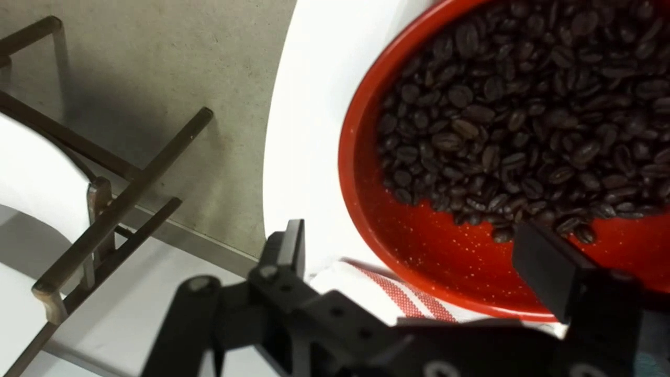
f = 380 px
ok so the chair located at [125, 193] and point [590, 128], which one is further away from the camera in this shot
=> The chair located at [125, 193].
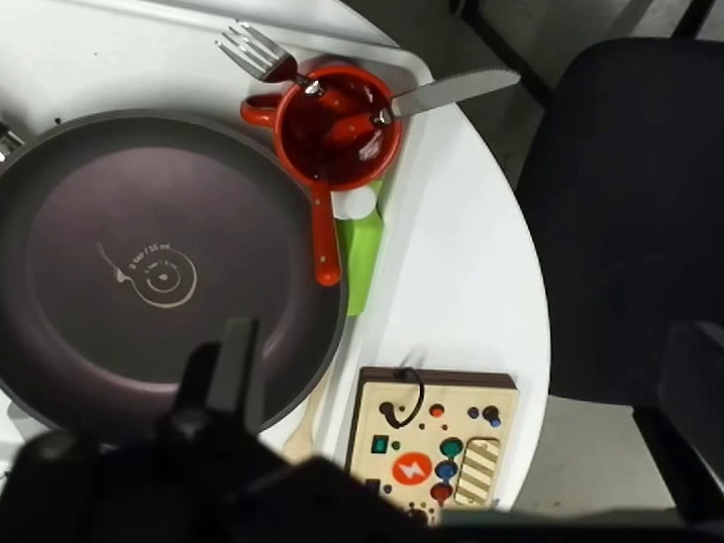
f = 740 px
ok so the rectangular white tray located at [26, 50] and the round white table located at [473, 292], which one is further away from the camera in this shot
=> The round white table.
